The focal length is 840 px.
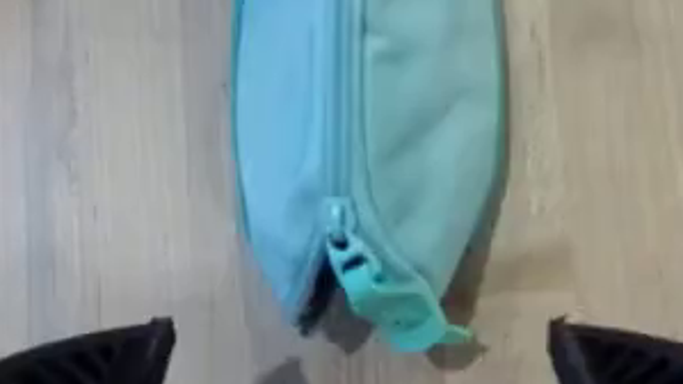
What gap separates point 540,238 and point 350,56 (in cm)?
10.6

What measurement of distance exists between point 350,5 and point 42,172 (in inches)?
6.70

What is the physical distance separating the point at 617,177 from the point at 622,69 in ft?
0.123

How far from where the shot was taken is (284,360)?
0.297 meters

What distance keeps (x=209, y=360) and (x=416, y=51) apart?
0.469 feet

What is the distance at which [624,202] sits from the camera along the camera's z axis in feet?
0.921

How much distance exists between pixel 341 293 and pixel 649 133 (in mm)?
119

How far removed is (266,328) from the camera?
0.301 m

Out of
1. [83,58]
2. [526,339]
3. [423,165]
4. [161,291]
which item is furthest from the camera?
[83,58]

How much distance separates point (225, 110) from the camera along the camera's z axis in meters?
0.321

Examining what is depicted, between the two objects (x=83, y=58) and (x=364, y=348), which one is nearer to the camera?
(x=364, y=348)

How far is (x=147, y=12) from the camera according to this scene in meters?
0.336

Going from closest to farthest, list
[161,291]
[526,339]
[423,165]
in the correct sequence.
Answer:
[423,165], [526,339], [161,291]

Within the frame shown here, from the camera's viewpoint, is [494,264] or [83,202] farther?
[83,202]

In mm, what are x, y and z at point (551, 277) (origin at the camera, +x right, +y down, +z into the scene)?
(71, 29, 281)

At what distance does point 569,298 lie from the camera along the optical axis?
27.8cm

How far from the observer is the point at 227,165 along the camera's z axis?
0.316 metres

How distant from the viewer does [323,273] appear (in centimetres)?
23.1

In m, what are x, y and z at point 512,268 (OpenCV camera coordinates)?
(0.059, 0.026, 0.285)

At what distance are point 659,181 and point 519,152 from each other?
47mm

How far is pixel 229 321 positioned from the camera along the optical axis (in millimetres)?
304

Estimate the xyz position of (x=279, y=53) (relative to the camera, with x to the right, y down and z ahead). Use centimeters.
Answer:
(-1.7, -3.9, 24.2)

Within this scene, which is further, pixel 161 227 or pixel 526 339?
pixel 161 227
